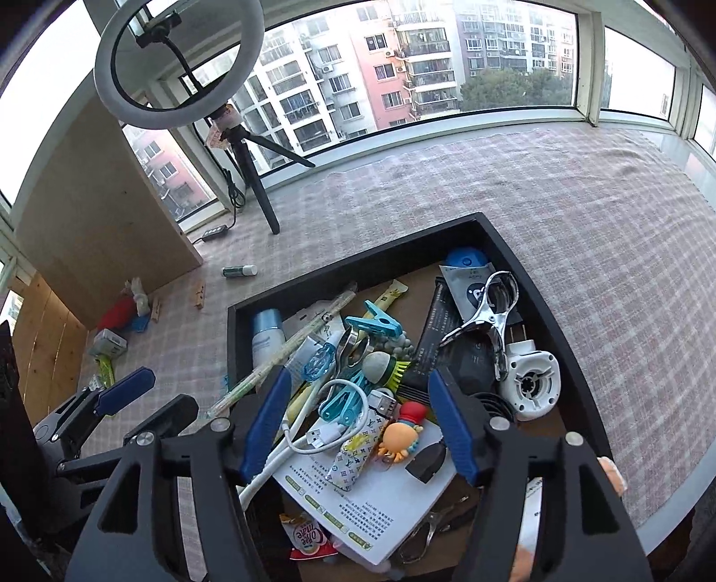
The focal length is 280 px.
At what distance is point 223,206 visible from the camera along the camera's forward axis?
51.3cm

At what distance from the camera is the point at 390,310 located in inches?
11.77

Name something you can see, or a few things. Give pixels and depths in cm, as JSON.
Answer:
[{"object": "metal clip", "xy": [485, 320], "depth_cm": 21.2}, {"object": "black container", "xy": [531, 298], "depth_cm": 21.4}]

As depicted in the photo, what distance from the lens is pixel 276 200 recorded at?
1.594ft

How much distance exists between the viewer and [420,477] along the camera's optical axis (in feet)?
0.485

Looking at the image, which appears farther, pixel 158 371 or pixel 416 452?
pixel 158 371

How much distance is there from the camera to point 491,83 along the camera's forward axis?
39.2 cm

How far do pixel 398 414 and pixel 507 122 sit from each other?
0.594 meters

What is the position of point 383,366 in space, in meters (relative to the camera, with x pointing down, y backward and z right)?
(0.052, -0.204, 0.018)

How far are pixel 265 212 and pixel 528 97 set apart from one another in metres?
0.624

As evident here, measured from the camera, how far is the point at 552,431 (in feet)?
0.612

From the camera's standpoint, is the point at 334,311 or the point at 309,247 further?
the point at 309,247

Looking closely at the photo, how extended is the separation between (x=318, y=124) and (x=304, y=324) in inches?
15.40

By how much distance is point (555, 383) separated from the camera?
17.3 cm

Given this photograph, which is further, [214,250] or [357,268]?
[214,250]

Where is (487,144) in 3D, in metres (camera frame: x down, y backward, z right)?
(-0.290, -0.419, 0.243)

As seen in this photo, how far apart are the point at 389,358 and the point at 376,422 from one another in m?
0.051

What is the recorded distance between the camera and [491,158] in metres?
0.395
